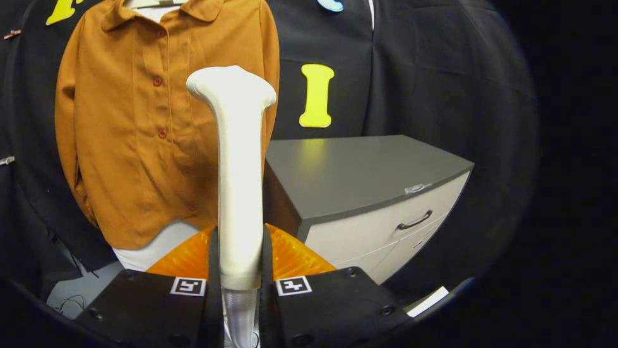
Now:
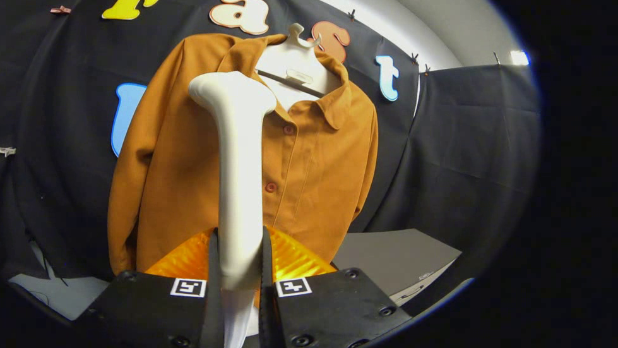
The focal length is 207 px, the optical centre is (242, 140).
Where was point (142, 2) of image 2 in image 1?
[74, 1]
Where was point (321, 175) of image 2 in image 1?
[204, 62]
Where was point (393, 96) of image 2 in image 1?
[337, 7]
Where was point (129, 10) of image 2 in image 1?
[66, 11]
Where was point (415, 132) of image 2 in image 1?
[378, 39]
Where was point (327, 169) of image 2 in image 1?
[209, 57]
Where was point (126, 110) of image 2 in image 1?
hidden
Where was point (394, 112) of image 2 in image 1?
[346, 22]
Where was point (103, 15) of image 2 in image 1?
[46, 23]
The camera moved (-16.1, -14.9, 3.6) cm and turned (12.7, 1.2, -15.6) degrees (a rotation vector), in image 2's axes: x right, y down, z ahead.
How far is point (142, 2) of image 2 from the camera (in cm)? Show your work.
Same point in image 1: (74, 1)
Lens distortion: too large to triangulate
Depth ≈ 56.0 cm
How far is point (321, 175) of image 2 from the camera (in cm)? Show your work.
Same point in image 1: (204, 62)
Lens distortion: too large to triangulate
Depth ≈ 30.5 cm
